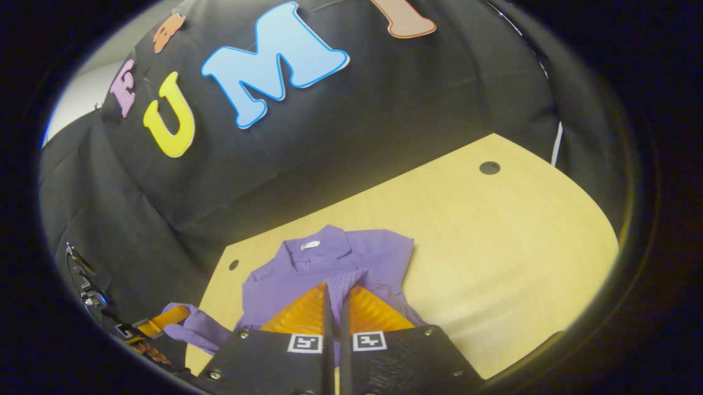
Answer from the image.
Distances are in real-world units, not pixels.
(1) Please give distance of point (411, 166) from point (394, 271).
Solution: 33.2 cm
(2) what is distance of point (474, 73) to the camera
Solution: 33.9 cm
(3) Tell me the distance from the viewpoint to point (493, 126).
Solution: 42.9 cm
(4) What's the range from the camera to point (487, 235)?
Solution: 27.2 cm
(5) Work out how far point (418, 260) is from point (487, 235).
Solution: 13.1 cm
(6) What is the distance between the camera and point (418, 260)?
Solution: 31.1 cm
(7) How far does the camera sit from point (411, 166)?
Solution: 51.4 cm
